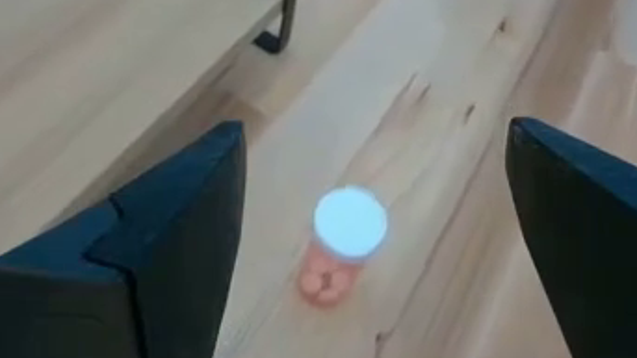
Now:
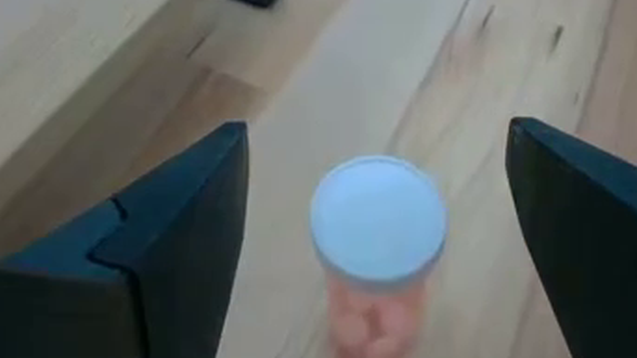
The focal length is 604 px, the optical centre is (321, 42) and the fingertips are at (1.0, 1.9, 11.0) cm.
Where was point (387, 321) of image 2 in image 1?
[334, 281]
